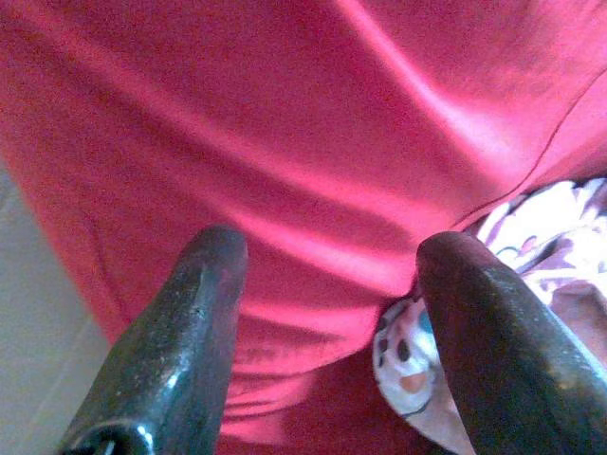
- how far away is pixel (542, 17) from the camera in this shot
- Estimated at 12.5cm.
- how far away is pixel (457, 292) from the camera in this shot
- Estimated at 7.9cm.
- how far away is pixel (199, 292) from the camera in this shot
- Estimated at 6.8cm.
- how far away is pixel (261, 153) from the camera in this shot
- Estimated at 12.2cm.
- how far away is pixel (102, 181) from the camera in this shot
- Estimated at 12.4cm.
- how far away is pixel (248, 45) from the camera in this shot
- Estimated at 9.6cm.
